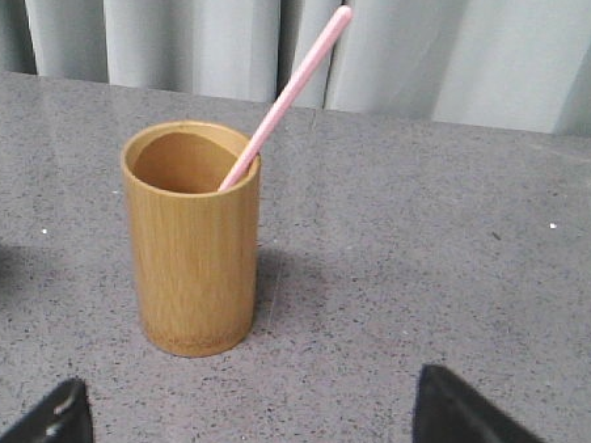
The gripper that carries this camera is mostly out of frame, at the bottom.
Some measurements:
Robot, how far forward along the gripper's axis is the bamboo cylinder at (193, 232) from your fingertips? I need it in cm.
22.8 centimeters more.
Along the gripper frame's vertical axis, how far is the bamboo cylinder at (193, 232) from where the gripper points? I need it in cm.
The gripper should go 4.4 centimeters down.
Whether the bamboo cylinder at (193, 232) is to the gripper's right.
No
